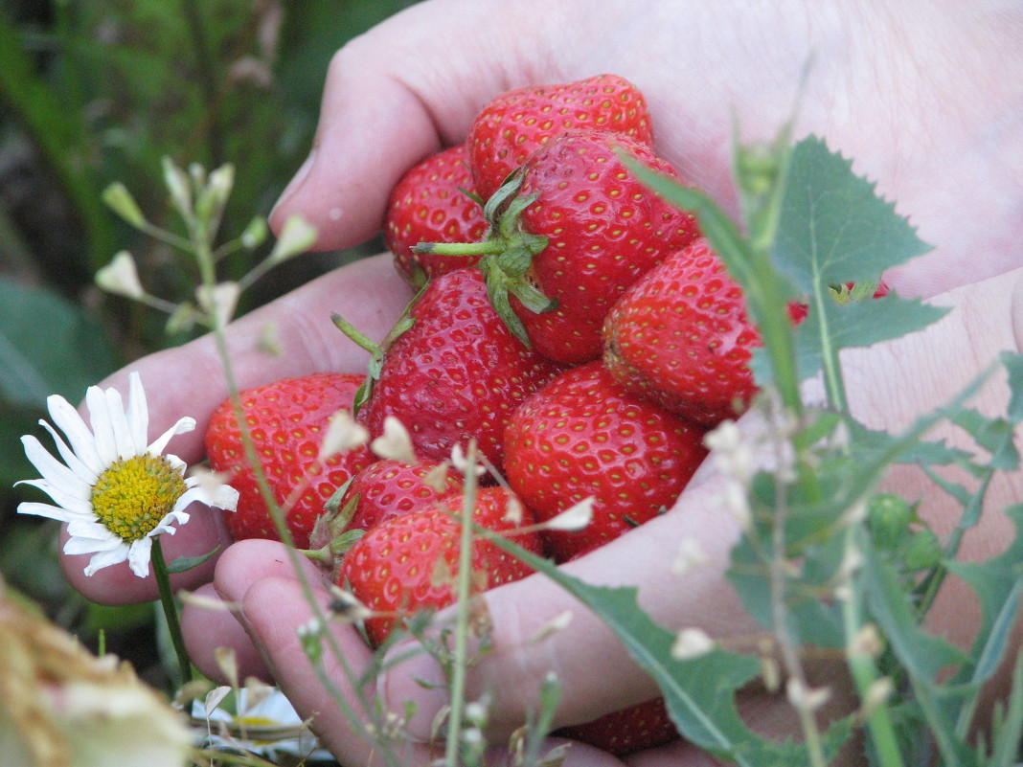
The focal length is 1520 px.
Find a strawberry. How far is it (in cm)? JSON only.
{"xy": [692, 336], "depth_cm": 22.2}
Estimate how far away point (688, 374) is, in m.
0.22
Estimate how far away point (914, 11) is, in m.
0.31
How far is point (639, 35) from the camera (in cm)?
30.8
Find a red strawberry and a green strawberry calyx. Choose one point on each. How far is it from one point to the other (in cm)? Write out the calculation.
Red strawberry: pixel (573, 239), depth ≈ 23.7 cm
Green strawberry calyx: pixel (505, 254), depth ≈ 24.1 cm
Difference in the image plane ≈ 1.1 cm
Depth difference = 24.1 - 23.7 = 0.4 cm
Distance = sqrt(difference in the image plane^2 + depth difference^2) = sqrt(1.1^2 + 0.4^2) = 1.2 cm
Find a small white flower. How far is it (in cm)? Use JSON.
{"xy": [114, 479], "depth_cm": 24.5}
